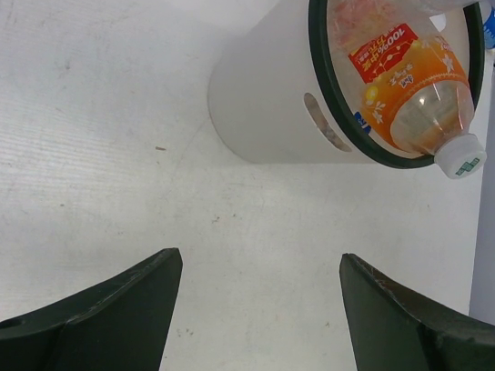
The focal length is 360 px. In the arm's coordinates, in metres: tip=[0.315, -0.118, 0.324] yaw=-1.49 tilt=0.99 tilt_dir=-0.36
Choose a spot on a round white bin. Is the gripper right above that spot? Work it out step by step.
Round white bin: pixel (279, 111)
Spot straight below the gripper: (124, 224)
Error right in the picture ~ 0.096 m
Error up in the picture ~ 0.105 m
Picture right, in the arm's axes = (cos(yaw), sin(yaw)) = (cos(-1.49), sin(-1.49)) = (0.081, -0.997)
Picture up, in the arm's axes = (-sin(yaw), cos(yaw)) = (0.997, 0.081)
Move = error right * picture right + error up * picture up = 0.096 * (0.081, -0.997) + 0.105 * (0.997, 0.081) = (0.112, -0.087) m
Goal = tip + move = (0.315, -0.118) + (0.112, -0.087) = (0.427, -0.205) m
Length of the move = sqrt(0.112**2 + (-0.087)**2) = 0.142 m
Lined up (within 0.02 m)? 0.142 >= 0.02, so no
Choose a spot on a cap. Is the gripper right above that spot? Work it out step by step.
Cap: pixel (461, 156)
Spot straight below the gripper: (124, 224)
Error right in the picture ~ 0.162 m
Error up in the picture ~ 0.057 m
Picture right, in the arm's axes = (cos(yaw), sin(yaw)) = (cos(-1.49), sin(-1.49)) = (0.081, -0.997)
Picture up, in the arm's axes = (-sin(yaw), cos(yaw)) = (0.997, 0.081)
Move = error right * picture right + error up * picture up = 0.162 * (0.081, -0.997) + 0.057 * (0.997, 0.081) = (0.070, -0.157) m
Goal = tip + move = (0.315, -0.118) + (0.070, -0.157) = (0.385, -0.275) m
Length of the move = sqrt(0.070**2 + (-0.157)**2) = 0.172 m
Lined up (within 0.02 m)? 0.172 >= 0.02, so no
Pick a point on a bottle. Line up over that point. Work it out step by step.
Bottle: pixel (405, 79)
Spot straight below the gripper: (124, 224)
Error right in the picture ~ 0.134 m
Error up in the picture ~ 0.111 m
Picture right, in the arm's axes = (cos(yaw), sin(yaw)) = (cos(-1.49), sin(-1.49)) = (0.081, -0.997)
Picture up, in the arm's axes = (-sin(yaw), cos(yaw)) = (0.997, 0.081)
Move = error right * picture right + error up * picture up = 0.134 * (0.081, -0.997) + 0.111 * (0.997, 0.081) = (0.122, -0.125) m
Goal = tip + move = (0.315, -0.118) + (0.122, -0.125) = (0.437, -0.243) m
Length of the move = sqrt(0.122**2 + (-0.125)**2) = 0.175 m
Lined up already (within 0.02 m)? 0.175 >= 0.02, so no
